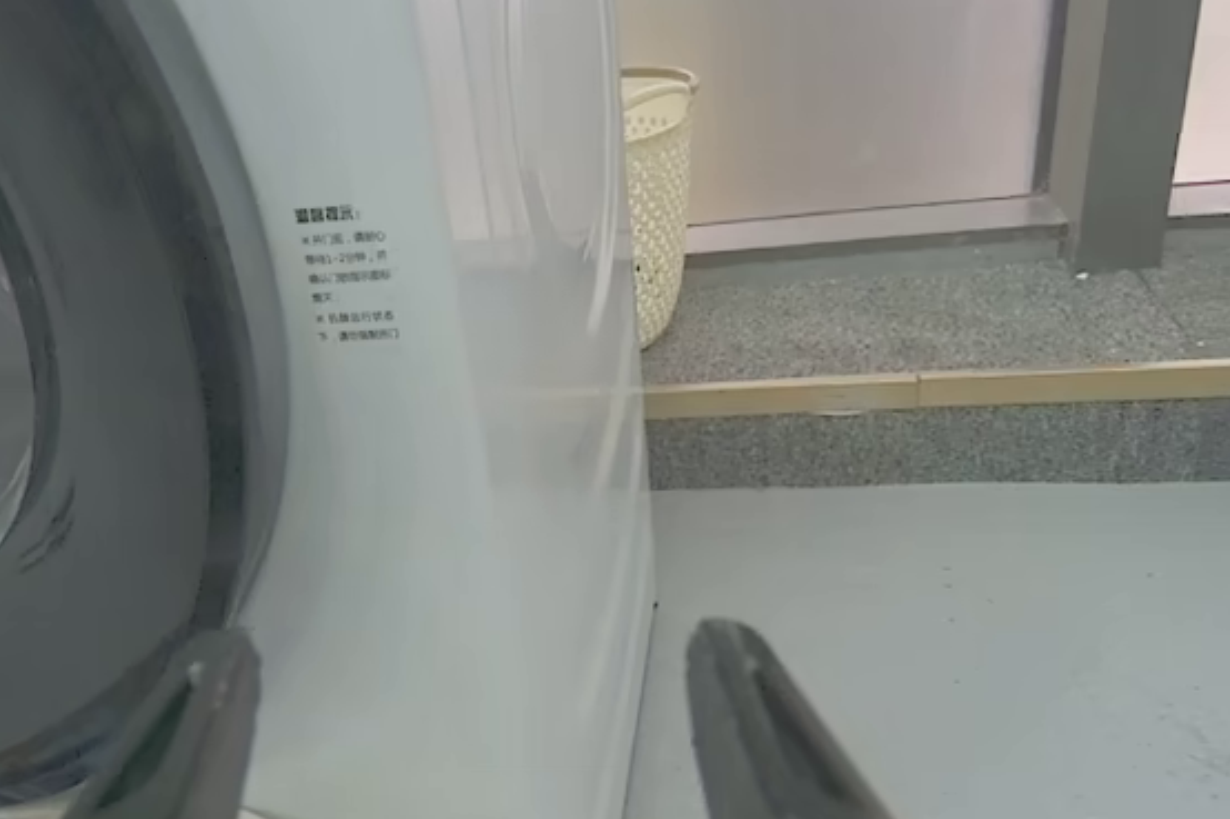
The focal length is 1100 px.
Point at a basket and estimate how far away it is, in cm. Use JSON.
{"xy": [660, 87], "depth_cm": 100.6}
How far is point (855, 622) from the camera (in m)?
0.886
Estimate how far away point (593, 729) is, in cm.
60.4
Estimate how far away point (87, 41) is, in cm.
30.4
